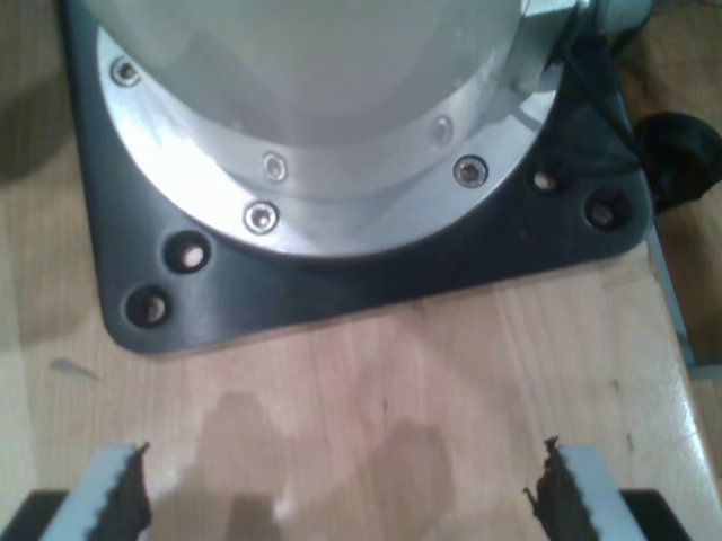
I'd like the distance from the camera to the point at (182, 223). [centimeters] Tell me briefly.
Roughly 18 cm.
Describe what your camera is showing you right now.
I'm looking down at a machine's base mounted on a light surface, with a pale rounded body rising from a shiny metal ring on a dark plate. A dark cable runs down the right side near a round black object. The tips of two gripper fingers show at the bottom corners, and the area between them looks empty apart from shadows and small marks.
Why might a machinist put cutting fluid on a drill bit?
It cools and lubricates the bit so it cuts more cleanly and lasts longer.
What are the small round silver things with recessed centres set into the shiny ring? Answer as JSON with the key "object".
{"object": "screws"}
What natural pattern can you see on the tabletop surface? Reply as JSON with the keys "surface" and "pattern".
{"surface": "tabletop", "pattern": "wood grain"}
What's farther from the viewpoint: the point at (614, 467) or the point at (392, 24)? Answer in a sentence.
It's the point at (614, 467).
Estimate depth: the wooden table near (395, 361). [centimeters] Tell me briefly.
Roughly 18 cm.
